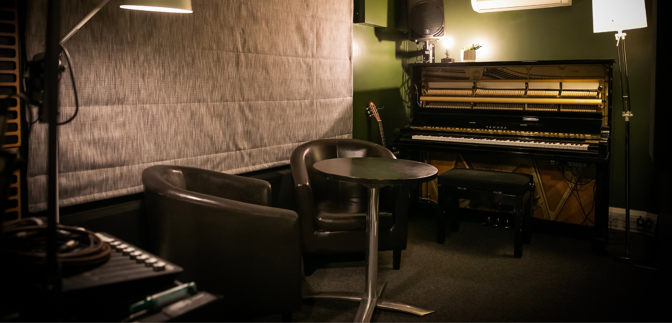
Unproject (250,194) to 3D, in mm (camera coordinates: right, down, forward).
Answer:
(-460, 177, 2434)

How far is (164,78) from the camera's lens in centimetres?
237

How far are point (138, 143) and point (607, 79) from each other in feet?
10.9

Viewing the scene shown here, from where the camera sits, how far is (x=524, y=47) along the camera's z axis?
425cm

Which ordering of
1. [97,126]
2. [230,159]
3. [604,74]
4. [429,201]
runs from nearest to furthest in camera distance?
[97,126], [230,159], [604,74], [429,201]

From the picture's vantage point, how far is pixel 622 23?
10.2 feet

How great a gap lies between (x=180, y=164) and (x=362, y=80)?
80.5 inches

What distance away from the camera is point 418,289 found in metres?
2.66

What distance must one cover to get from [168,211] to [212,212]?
184mm

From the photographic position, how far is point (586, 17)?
154 inches

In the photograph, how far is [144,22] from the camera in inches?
88.0

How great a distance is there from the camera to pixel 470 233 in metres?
3.71

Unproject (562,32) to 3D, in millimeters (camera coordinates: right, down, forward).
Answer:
(2022, -1154, 4047)

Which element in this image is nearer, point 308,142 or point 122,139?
point 122,139

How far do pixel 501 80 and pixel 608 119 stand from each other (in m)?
0.90

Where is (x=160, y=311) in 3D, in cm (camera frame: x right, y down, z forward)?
(-44, 37, 113)

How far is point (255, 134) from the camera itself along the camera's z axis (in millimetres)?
2982

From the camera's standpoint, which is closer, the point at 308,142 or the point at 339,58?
the point at 308,142

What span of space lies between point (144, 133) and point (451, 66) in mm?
2676

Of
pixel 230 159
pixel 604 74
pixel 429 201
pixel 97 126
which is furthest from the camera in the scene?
pixel 429 201

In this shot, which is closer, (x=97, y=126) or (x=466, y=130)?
(x=97, y=126)

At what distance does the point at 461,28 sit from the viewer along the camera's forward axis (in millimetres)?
4559

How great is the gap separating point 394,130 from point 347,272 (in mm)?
1580
